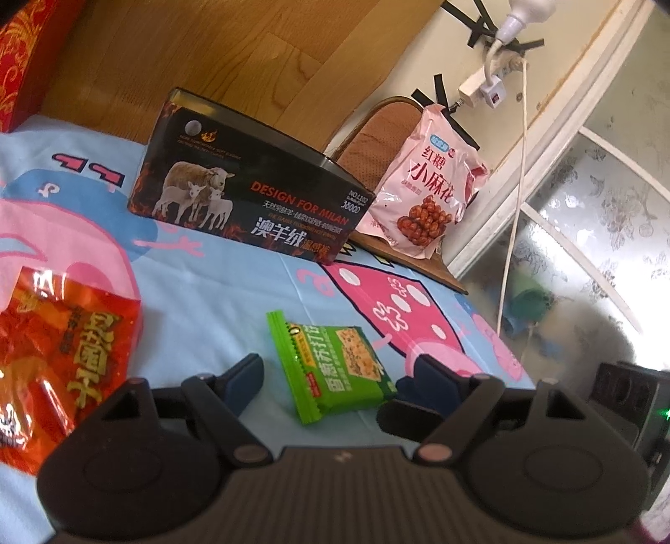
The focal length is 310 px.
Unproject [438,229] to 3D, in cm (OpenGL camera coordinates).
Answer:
(16.4, 10.2, -51.5)

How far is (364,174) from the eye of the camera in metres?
0.489

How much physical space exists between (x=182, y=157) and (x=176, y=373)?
0.142 meters

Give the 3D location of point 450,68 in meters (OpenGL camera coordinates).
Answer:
(0.185, 0.380, -0.417)

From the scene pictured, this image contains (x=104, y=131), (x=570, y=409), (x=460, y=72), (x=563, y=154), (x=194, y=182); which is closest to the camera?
(x=570, y=409)

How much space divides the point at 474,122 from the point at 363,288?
465mm

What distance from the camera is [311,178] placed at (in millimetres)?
238

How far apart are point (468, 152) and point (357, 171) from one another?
0.654 ft

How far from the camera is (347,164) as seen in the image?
47.1 centimetres

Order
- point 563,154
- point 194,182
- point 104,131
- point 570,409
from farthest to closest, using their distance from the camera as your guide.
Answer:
point 563,154, point 104,131, point 194,182, point 570,409

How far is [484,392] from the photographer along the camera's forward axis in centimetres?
8.6

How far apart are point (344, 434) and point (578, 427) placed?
0.419 ft

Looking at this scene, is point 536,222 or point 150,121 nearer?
point 150,121

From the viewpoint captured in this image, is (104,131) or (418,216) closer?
(104,131)

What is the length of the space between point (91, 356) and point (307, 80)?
15.81 inches

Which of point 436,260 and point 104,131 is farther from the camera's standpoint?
point 436,260

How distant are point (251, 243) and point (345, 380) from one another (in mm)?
146

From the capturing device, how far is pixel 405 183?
0.446 metres

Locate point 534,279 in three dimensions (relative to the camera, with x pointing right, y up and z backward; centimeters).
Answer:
(44.0, 2.0, -62.2)

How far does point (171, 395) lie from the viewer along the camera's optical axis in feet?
0.281

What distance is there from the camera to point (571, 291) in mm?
551

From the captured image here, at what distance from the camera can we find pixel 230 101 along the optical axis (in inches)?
13.11

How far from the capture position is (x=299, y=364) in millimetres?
160
